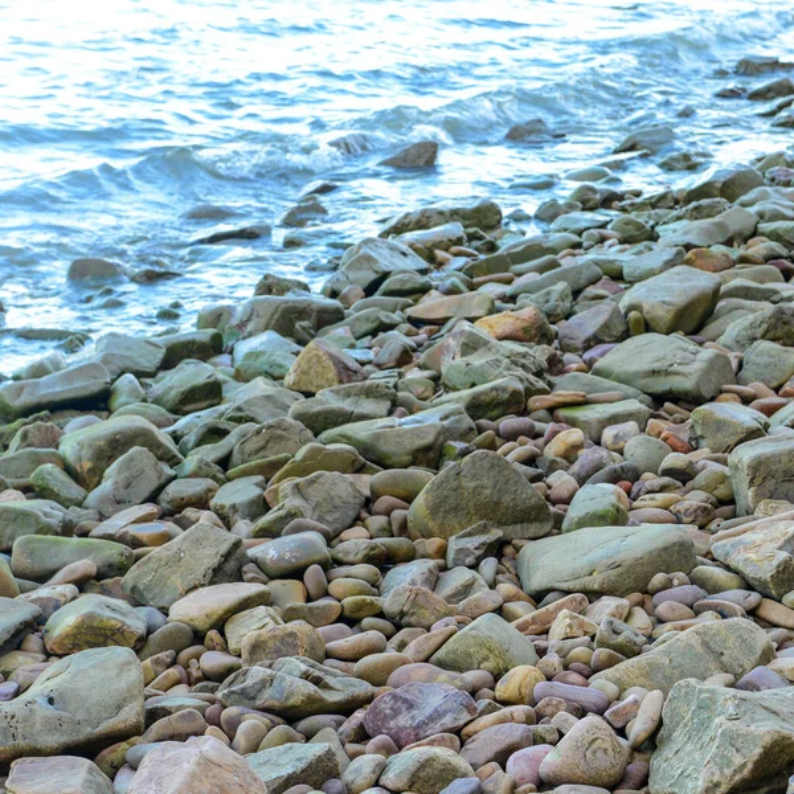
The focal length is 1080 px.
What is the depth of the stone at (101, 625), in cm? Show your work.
Edge pixels: (42, 634), (146, 623)
Physical span ≈ 27.0 cm
Span in pixels = √((146 − 42)² + (634 − 623)²) = 105 px
Distance = focal length × physical span / span in pixels = 1080 × 27.0 / 105 = 277.7 cm
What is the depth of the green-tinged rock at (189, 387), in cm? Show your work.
Edge pixels: (148, 399), (222, 378)
Physical span ≈ 36.8 cm
Span in pixels = √((222 − 148)² + (399 − 378)²) = 77 px
Distance = focal length × physical span / span in pixels = 1080 × 36.8 / 77 = 516.2 cm
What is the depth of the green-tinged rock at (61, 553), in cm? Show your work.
Edge pixels: (10, 556), (132, 563)
Physical span ≈ 38.1 cm
Span in pixels = √((132 − 10)² + (563 − 556)²) = 122 px
Distance = focal length × physical span / span in pixels = 1080 × 38.1 / 122 = 337.3 cm
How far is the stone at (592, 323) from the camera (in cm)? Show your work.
Edge pixels: (557, 337), (624, 316)
Physical span ≈ 32.2 cm
Span in pixels = √((624 − 557)² + (337 − 316)²) = 70 px
Distance = focal length × physical span / span in pixels = 1080 × 32.2 / 70 = 496.8 cm
